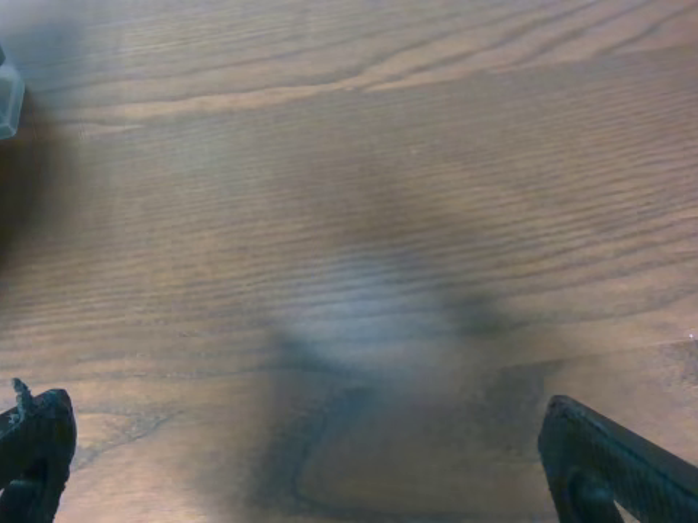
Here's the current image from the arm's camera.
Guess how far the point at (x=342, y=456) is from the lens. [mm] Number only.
179
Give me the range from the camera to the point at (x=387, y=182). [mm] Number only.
249
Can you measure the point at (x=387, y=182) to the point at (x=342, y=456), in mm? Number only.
137
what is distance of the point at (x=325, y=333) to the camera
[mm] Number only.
205
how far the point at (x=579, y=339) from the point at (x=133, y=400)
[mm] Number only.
187
